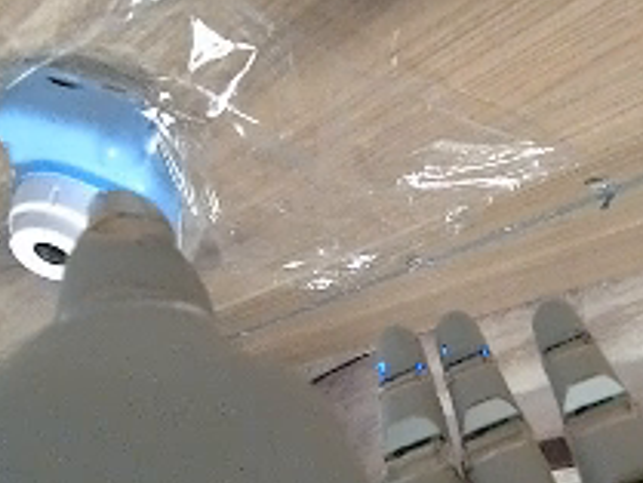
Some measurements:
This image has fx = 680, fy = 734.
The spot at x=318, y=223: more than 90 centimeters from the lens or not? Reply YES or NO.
NO
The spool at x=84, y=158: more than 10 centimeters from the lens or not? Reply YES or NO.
YES
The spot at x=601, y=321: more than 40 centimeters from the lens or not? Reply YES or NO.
YES
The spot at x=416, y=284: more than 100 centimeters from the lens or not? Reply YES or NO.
NO
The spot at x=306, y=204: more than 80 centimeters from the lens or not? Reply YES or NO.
NO
